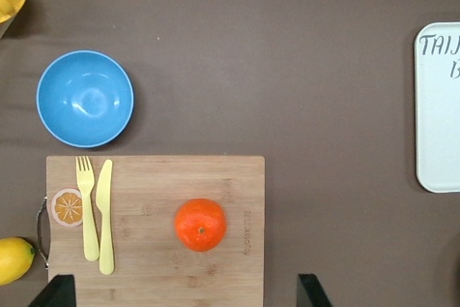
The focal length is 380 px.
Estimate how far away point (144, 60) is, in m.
0.580
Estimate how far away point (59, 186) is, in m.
0.565
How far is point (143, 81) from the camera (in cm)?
58.1
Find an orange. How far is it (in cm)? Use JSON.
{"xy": [200, 221], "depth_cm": 51.6}
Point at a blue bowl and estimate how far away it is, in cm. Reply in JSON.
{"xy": [84, 92], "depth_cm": 56.4}
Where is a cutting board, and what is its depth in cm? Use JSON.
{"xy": [159, 274], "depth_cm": 57.5}
